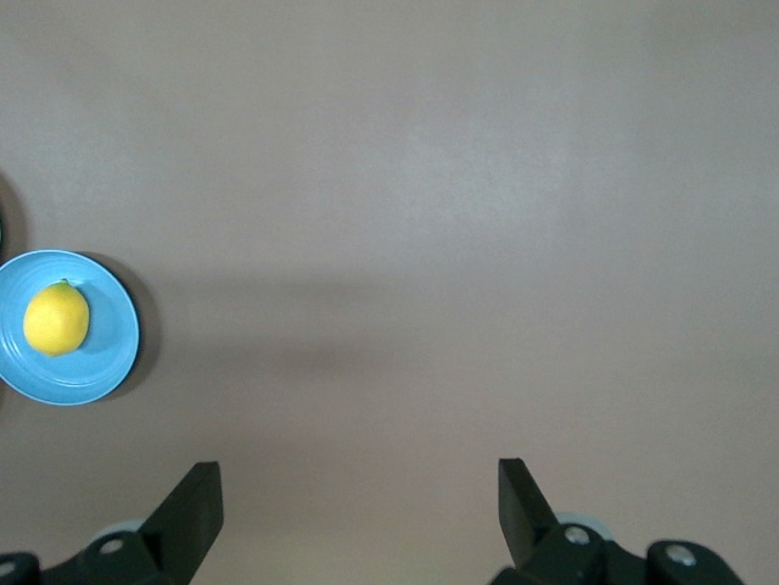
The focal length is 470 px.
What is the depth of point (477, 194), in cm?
58.3
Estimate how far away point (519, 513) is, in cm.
12.4
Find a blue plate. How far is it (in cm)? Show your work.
Position in the image: (79, 377)
Endpoints: (69, 252), (69, 405)
Apparent size = 405 - 252 = 153 px
Real size ~ 19.7 cm
Distance from the camera = focal length * real size / apparent size = 470 * 19.7 / 153 = 60.5 cm
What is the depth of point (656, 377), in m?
0.616
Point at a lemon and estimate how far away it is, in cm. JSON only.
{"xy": [57, 311], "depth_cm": 54.6}
